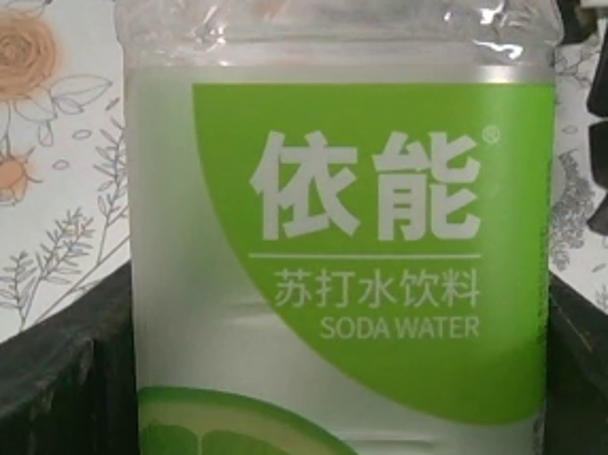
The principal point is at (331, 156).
> In the camera's frame, with x right, y up, z backward, what is the (x, y, z) position of the green label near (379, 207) in millimeters?
(5, -6, -93)
> Taking the camera as the origin, where is the bottle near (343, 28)? Express it as x, y, z in millimeters along x right, y up, z backward.
(1, 15, -95)
